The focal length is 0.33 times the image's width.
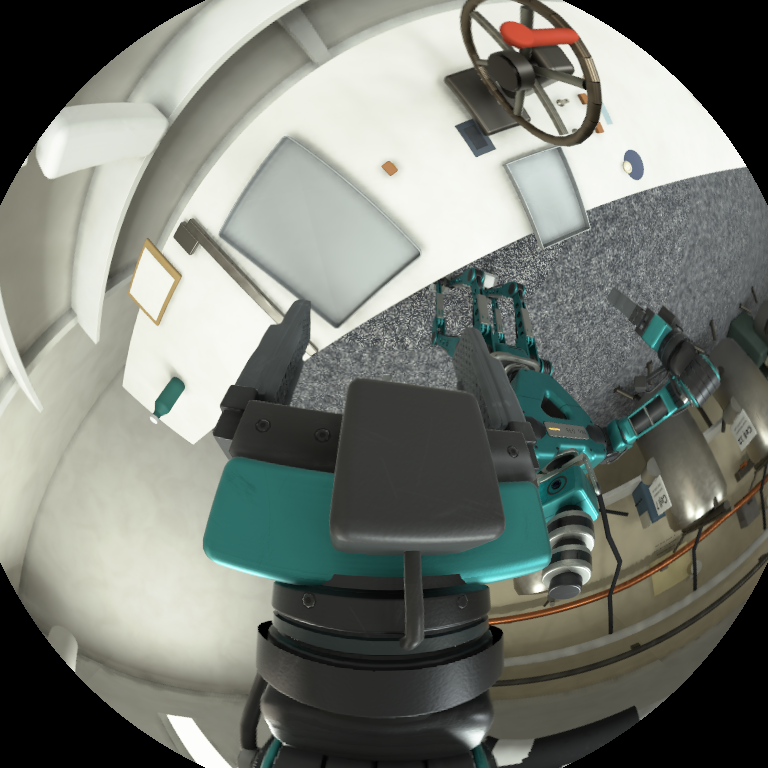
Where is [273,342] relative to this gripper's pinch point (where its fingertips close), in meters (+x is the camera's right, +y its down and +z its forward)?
(-0.052, 0.014, -0.048)

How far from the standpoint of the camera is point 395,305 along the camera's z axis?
5.012 ft

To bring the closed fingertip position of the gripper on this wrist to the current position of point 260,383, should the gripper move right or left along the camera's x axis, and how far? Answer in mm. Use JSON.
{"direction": "left", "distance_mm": 49}

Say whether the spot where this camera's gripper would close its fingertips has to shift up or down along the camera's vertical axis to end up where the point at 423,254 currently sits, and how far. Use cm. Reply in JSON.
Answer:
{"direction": "up", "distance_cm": 26.6}

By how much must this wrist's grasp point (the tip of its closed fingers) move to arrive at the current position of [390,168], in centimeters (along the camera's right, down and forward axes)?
(1.2, -40.3, 23.3)

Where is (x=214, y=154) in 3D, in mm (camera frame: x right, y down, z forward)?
(-727, -985, 595)

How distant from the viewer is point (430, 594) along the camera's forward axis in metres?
0.039

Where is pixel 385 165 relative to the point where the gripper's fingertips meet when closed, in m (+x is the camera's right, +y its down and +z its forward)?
(0.001, -0.409, 0.228)

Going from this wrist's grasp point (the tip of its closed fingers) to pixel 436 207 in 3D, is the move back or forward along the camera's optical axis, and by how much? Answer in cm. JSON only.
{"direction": "forward", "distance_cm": 29.9}

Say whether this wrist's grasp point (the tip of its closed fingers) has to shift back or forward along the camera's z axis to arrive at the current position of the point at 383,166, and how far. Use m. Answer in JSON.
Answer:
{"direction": "forward", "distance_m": 0.230}

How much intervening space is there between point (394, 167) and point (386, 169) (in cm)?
1.7

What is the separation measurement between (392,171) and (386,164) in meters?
0.020

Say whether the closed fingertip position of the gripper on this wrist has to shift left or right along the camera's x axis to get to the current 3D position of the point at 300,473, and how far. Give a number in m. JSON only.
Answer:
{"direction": "left", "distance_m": 0.023}

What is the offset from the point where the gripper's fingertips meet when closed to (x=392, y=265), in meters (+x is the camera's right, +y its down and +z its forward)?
(0.018, -0.244, 0.397)

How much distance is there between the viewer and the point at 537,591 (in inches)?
46.61

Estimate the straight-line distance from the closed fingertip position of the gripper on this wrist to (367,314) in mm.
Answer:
521

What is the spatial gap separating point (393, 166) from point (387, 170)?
15mm

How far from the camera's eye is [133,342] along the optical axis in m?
0.723

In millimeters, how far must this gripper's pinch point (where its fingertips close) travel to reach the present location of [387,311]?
1467

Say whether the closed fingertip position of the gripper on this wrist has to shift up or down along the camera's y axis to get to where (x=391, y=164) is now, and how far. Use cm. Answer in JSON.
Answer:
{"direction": "up", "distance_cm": 41.0}
